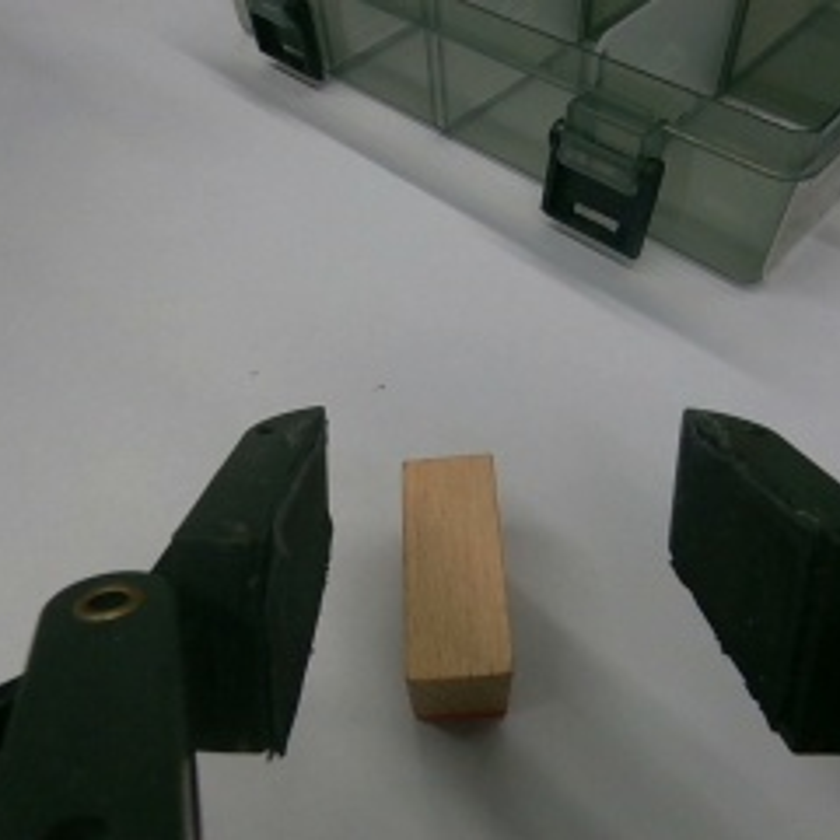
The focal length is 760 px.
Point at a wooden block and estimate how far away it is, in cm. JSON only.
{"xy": [460, 638], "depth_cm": 10.5}
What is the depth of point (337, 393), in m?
0.162
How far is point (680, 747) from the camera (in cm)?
11.8
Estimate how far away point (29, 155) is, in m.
0.221
